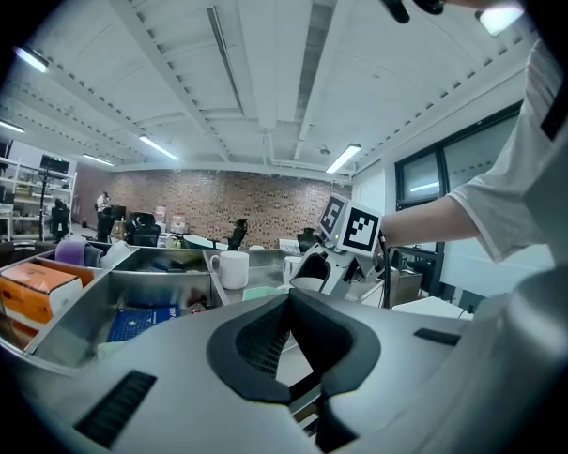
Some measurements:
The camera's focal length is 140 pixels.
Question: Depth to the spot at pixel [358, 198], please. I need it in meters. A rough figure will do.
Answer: 3.3 metres

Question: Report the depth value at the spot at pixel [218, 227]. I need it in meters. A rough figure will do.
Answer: 3.4 metres

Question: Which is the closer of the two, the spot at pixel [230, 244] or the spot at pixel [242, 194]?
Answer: The spot at pixel [230, 244]

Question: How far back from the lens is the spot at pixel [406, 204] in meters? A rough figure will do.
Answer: 2.1 metres

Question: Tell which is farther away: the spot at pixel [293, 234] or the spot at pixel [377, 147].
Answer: The spot at pixel [293, 234]

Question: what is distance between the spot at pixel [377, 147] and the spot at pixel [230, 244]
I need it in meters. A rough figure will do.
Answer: 3.4 metres

